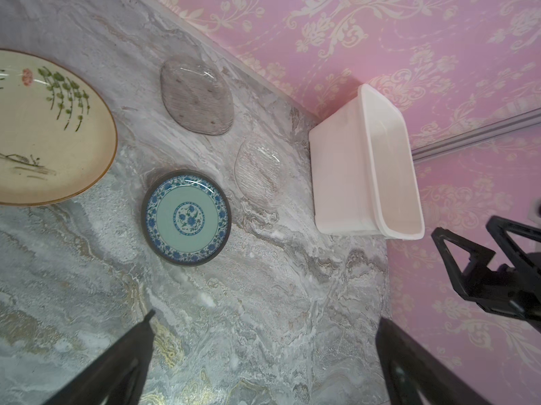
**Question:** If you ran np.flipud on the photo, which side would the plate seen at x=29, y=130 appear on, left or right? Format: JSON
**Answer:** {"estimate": "left"}

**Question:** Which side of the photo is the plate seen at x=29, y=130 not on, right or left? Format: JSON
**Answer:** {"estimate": "right"}

